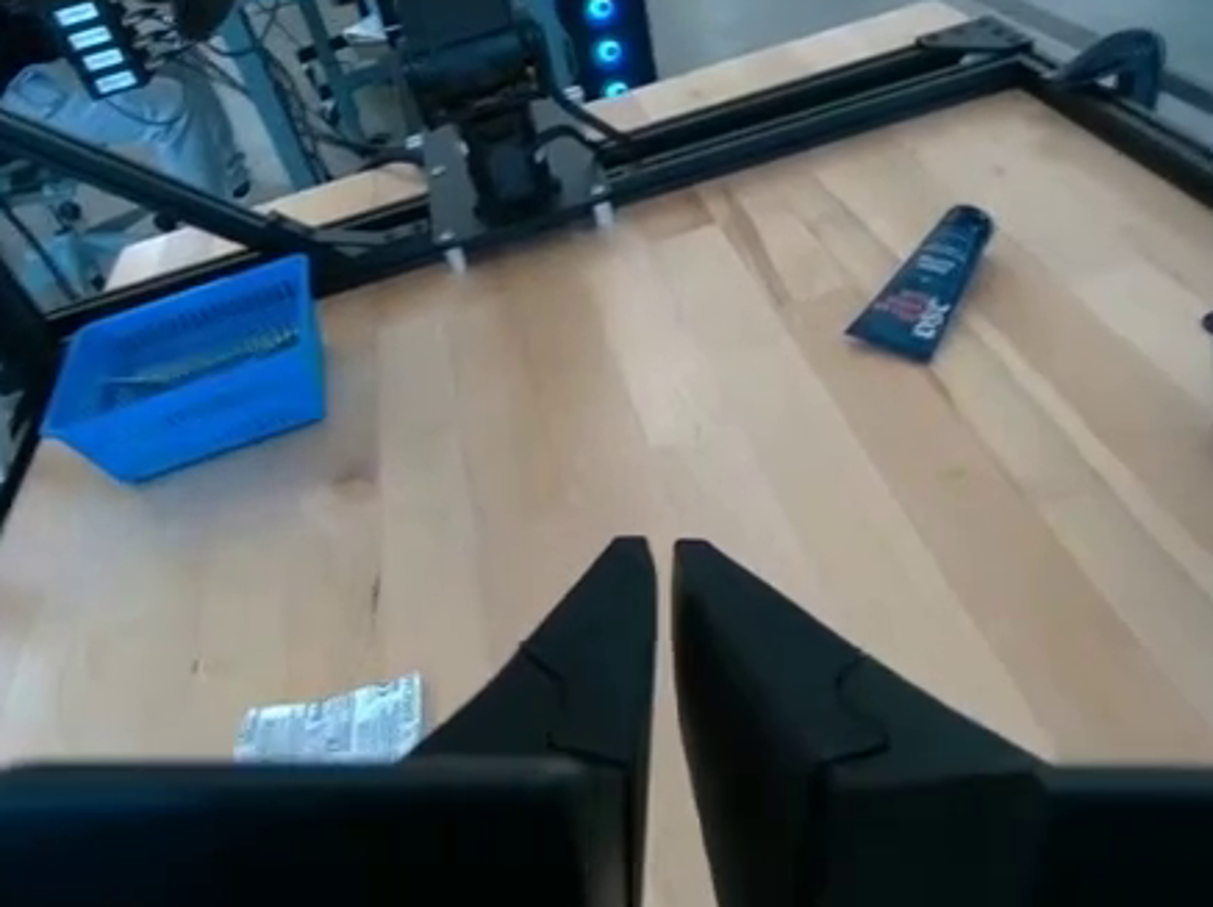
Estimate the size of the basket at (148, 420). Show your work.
Actual span ≈ 15.8 cm
Edges: (46, 426), (319, 332)
Span in pixels = √((319 − 46)² + (426 − 332)²) = 289 px
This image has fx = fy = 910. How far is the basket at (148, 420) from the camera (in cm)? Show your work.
Depth = focal length × actual span ÷ span in pixels = 910 × 15.8 ÷ 289 = 49.8 cm
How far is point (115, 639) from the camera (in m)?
0.44
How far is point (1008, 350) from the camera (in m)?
0.45
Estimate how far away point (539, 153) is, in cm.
63.1
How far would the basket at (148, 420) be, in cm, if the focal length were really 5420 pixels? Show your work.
Depth = focal length × actual span ÷ span in pixels = 5420 × 15.8 ÷ 289 = 296.3 cm
